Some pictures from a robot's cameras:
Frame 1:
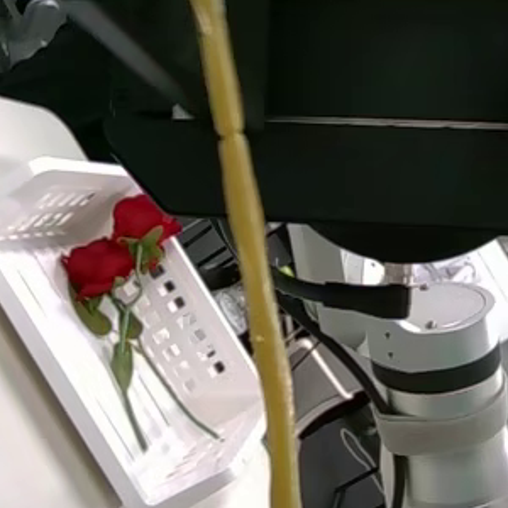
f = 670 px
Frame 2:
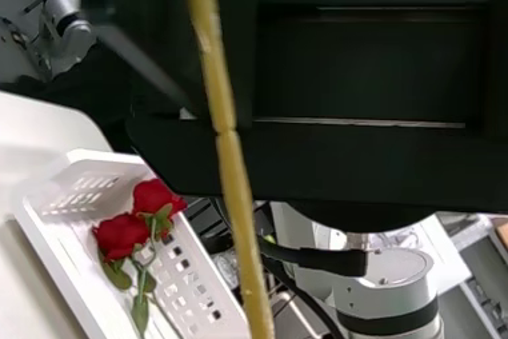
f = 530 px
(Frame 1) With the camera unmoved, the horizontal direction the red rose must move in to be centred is right.
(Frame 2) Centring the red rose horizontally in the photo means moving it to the right.
